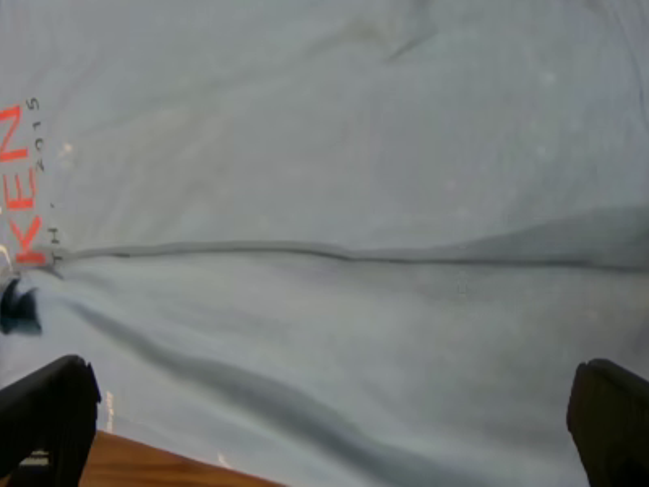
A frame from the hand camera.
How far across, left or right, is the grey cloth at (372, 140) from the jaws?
right: 16 mm
